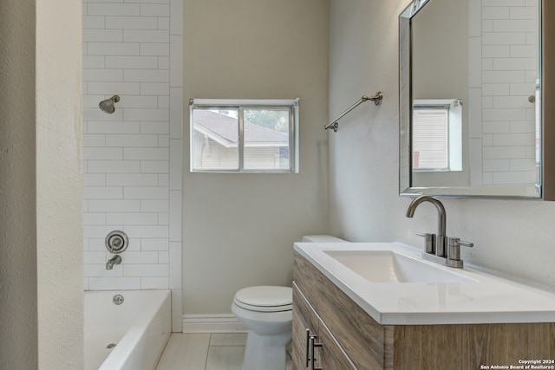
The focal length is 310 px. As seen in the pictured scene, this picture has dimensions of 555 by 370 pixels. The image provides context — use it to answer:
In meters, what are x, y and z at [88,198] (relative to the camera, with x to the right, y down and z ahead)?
(-1.46, 0.11, 2.38)

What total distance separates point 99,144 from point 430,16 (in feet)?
7.64

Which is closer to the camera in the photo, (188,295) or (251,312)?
(251,312)

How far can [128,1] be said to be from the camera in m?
2.37

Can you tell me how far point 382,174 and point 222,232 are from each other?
4.47 ft

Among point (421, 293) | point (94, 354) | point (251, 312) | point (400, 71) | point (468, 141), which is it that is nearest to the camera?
point (421, 293)

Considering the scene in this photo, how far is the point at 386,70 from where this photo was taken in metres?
1.50

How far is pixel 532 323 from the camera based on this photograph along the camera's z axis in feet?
1.82

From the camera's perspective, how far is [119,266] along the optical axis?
7.84ft

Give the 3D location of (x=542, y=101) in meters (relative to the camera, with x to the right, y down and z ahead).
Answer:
(0.61, -0.19, 0.71)

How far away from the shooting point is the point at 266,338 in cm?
180

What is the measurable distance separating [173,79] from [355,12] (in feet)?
4.62

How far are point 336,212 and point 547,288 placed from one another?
160cm

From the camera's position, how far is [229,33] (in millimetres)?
2414

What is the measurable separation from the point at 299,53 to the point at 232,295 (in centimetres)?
197

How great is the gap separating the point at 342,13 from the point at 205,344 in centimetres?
251

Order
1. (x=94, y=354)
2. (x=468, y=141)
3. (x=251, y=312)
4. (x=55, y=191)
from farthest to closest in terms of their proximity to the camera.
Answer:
(x=94, y=354)
(x=251, y=312)
(x=468, y=141)
(x=55, y=191)

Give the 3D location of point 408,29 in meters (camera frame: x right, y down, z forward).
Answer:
(0.55, -0.65, 1.29)

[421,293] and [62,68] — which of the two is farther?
[421,293]

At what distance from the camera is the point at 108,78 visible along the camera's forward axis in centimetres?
238

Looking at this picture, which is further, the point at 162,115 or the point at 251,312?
the point at 162,115

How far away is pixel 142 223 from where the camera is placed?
2.40m

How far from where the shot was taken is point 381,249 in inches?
46.9
